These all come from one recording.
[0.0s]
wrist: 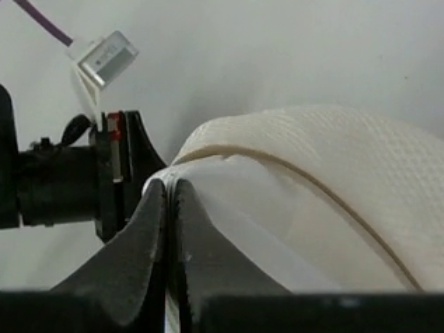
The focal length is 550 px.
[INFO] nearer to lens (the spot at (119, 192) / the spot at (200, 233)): the spot at (200, 233)
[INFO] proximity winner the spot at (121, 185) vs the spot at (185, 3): the spot at (121, 185)
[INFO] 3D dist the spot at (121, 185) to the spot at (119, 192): 0.5 cm
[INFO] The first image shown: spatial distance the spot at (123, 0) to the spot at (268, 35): 18.6 cm
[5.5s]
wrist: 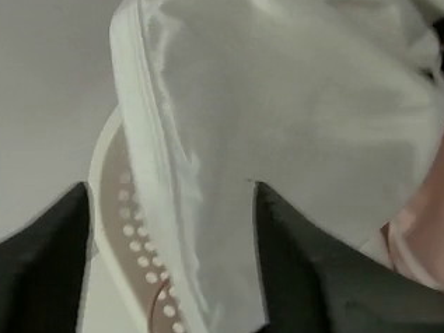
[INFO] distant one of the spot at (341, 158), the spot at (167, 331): the spot at (167, 331)
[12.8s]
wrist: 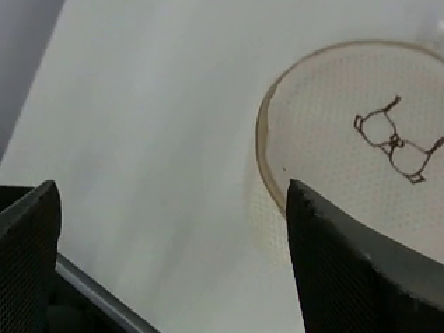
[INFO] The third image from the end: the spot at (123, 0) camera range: 60.3 cm
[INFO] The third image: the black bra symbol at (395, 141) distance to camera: 36.5 cm
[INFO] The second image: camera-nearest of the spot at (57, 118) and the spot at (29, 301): the spot at (29, 301)
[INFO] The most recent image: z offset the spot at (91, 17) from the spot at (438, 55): 25.6 cm
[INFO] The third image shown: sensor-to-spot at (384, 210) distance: 35.8 cm
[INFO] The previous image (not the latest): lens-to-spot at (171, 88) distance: 18.7 cm
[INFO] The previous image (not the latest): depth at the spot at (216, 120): 19.3 cm
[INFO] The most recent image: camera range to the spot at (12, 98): 75.4 cm
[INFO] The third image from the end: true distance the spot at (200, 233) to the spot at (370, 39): 41.9 cm
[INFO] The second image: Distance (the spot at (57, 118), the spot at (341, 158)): 20.7 cm
